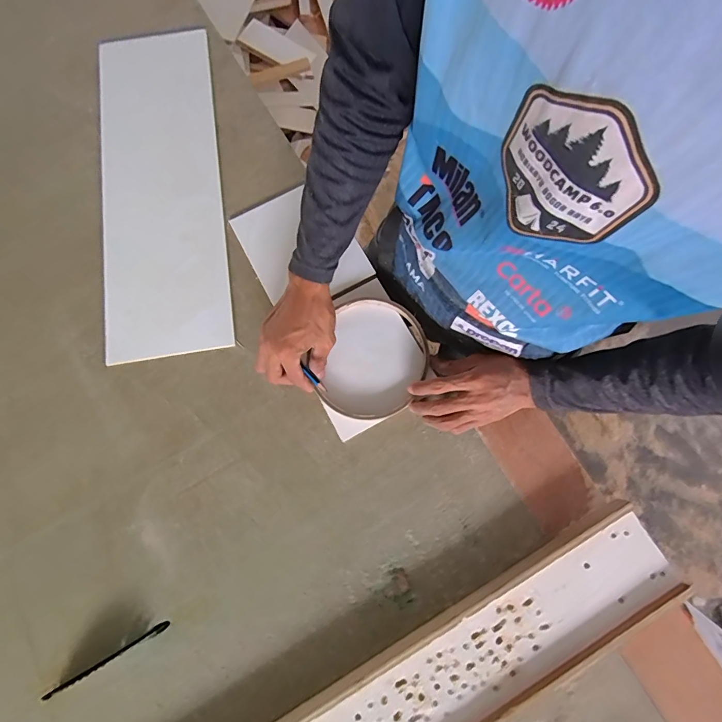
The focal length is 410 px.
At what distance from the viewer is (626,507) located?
0.48 meters

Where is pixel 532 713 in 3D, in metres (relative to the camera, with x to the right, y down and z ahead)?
(0.190, 0.391, 0.453)

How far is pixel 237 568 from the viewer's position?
498 millimetres

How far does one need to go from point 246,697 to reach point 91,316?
1.731 ft

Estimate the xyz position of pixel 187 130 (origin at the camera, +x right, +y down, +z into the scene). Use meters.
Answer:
(-0.273, -0.363, 0.642)

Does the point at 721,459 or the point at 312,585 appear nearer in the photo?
the point at 312,585

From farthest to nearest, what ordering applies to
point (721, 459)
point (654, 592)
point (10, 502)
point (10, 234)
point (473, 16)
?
point (721, 459)
point (10, 234)
point (10, 502)
point (654, 592)
point (473, 16)

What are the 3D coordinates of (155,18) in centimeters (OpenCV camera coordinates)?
(-35.3, -58.8, 70.1)

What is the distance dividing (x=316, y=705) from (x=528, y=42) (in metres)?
0.62

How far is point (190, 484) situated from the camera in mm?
524

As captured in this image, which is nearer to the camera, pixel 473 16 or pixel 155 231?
pixel 473 16

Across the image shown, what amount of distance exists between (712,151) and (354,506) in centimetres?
46.1

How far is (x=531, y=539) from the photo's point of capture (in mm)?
499

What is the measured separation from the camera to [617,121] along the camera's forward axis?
8.83 inches

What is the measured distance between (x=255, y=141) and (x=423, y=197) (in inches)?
13.89

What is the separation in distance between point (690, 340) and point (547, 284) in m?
0.15

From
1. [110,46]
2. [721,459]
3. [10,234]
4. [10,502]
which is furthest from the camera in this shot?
[721,459]

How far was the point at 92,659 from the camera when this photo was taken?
47.9cm

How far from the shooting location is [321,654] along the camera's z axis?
0.47m

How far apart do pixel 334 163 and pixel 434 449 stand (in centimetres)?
35.8

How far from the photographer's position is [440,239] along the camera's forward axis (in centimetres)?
41.9

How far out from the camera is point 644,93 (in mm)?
207
